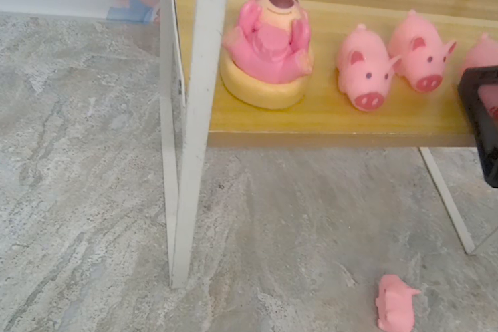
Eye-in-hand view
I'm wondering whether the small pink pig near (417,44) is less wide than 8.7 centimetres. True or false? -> true
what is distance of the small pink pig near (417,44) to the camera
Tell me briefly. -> 27.0 centimetres from the camera.
